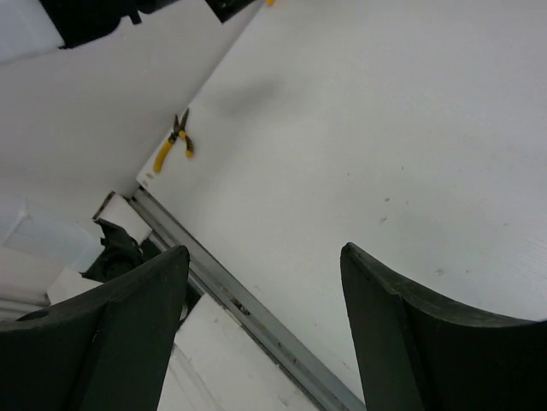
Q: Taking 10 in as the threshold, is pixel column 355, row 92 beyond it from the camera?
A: Yes
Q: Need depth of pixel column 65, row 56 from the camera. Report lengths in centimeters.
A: It's 58.7 cm away.
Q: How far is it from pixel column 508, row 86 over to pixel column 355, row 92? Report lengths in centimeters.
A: 20.2 cm
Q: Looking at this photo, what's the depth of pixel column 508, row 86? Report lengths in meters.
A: 0.402 m from the camera.
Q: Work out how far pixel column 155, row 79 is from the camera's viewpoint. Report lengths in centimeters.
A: I'd estimate 70.1 cm.
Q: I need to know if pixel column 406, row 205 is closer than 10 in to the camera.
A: No
